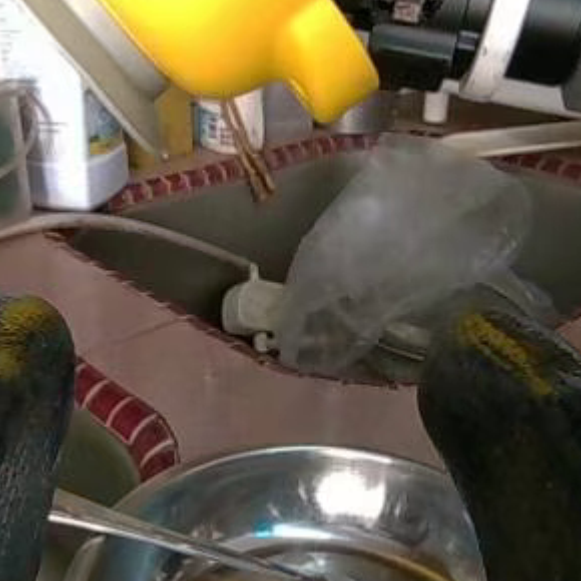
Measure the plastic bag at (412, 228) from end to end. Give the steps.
True size ≈ 20.1 cm
Edge pixels: (286, 294), (512, 178)
Size in the image = √((512 - 286)² + (294 - 178)²) = 254 px
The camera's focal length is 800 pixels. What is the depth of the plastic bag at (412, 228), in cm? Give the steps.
Depth = focal length · true size / size in the image = 800 · 20.1 / 254 = 63.3 cm
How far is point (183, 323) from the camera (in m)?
0.43
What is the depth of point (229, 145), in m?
0.72
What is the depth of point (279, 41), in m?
0.22
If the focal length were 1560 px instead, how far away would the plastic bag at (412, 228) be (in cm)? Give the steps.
Depth = focal length · true size / size in the image = 1560 · 20.1 / 254 = 123.4 cm
